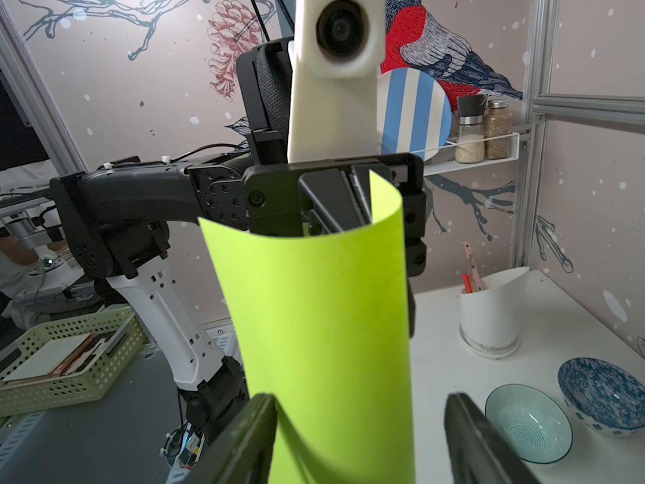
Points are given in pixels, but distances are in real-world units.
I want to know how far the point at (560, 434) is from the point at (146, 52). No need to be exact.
Approx. 93 cm.
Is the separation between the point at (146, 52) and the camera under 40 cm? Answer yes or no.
No.
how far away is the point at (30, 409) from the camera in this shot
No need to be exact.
Approx. 74 cm.
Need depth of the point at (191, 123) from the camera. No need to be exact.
Approx. 68 cm.
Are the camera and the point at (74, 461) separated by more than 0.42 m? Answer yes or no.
Yes.
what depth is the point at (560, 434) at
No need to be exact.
Approx. 40 cm.
